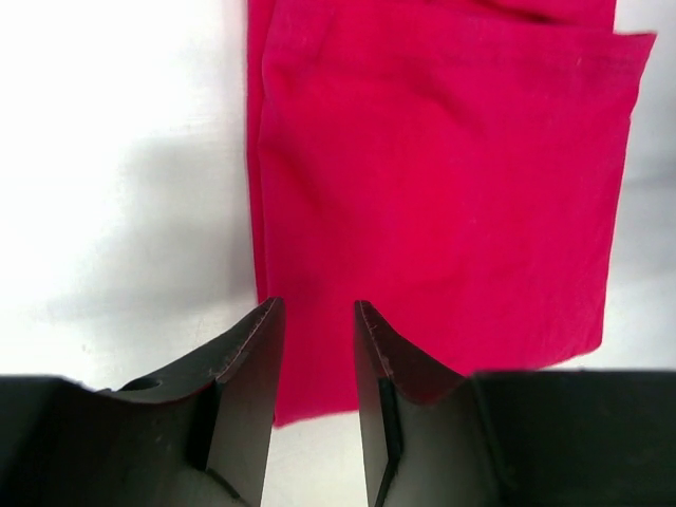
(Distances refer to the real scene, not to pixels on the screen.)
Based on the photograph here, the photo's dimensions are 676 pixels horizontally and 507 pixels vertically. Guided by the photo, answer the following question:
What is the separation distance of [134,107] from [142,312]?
88 mm

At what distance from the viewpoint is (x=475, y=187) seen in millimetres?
236

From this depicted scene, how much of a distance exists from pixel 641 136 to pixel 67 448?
0.364 metres

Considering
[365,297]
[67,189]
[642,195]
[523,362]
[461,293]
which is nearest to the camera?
[67,189]

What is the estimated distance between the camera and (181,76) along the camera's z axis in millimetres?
173

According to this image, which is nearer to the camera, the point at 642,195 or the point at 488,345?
the point at 488,345

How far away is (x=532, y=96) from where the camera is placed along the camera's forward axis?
9.37 inches

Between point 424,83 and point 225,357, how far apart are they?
0.173m

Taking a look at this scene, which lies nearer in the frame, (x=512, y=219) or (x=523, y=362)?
(x=512, y=219)

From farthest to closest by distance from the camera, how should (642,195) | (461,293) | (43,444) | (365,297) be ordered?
(642,195), (461,293), (365,297), (43,444)

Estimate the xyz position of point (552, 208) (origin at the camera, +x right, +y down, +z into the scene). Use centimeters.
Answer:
(14.1, -3.3, 26.2)

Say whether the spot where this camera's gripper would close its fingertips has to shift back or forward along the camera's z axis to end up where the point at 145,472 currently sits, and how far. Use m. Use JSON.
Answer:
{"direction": "back", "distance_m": 0.099}

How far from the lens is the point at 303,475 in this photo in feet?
0.768

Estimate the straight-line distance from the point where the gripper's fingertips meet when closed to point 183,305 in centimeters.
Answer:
7.7

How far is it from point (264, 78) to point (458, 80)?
103mm

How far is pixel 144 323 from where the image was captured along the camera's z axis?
0.186 metres

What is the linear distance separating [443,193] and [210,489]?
0.630ft

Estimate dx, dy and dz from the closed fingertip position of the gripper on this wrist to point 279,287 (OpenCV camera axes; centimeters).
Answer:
(-2.1, -0.3, 5.5)

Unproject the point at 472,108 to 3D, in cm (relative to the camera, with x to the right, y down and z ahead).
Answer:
(7.6, -8.3, 22.3)

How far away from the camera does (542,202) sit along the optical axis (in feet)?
0.846

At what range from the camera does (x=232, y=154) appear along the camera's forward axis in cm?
18.7

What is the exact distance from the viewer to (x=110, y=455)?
0.043 m

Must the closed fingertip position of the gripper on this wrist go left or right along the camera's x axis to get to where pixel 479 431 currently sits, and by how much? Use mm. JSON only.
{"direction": "right", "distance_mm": 19}

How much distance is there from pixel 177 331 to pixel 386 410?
0.141 m

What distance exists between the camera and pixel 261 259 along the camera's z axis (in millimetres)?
201

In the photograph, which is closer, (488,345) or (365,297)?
(365,297)

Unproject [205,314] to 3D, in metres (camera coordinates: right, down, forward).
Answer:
(-0.061, 0.026, 0.196)
